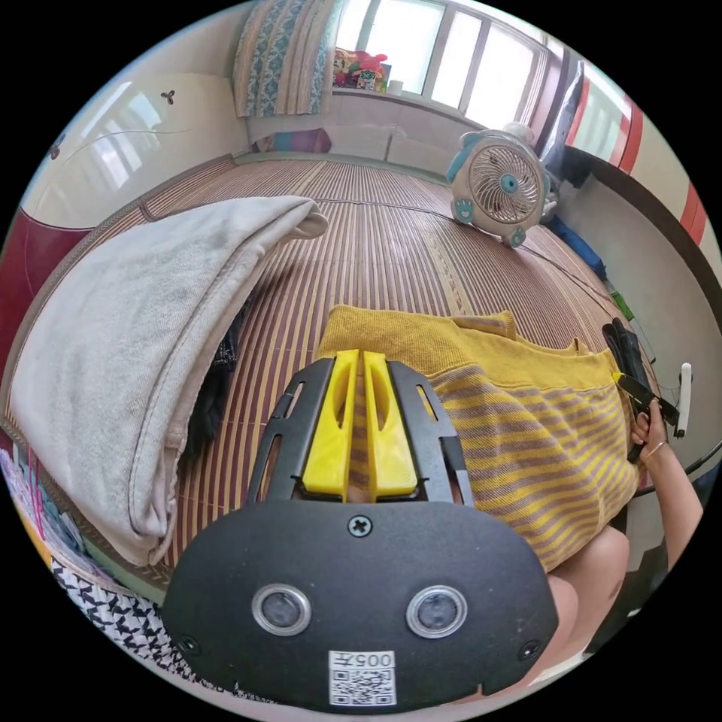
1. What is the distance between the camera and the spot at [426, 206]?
50.7 centimeters
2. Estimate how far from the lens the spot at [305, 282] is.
26.0 centimeters
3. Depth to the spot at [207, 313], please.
11.9 centimeters
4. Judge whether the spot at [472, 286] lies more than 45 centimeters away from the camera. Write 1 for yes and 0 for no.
0
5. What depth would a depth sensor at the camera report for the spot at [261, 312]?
22.9 centimeters
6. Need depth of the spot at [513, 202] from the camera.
39.5 centimeters
